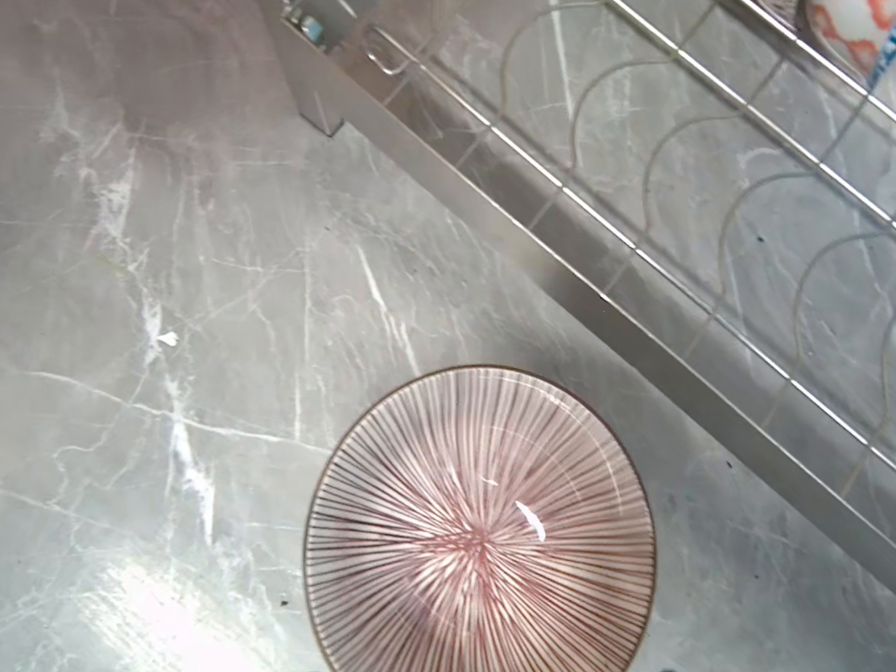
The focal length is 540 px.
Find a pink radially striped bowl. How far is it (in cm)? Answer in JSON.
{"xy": [479, 559], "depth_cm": 22.4}
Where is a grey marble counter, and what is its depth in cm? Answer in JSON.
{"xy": [26, 426], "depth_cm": 22.9}
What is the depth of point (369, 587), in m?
0.203
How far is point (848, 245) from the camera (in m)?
0.269
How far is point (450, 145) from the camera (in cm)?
26.4
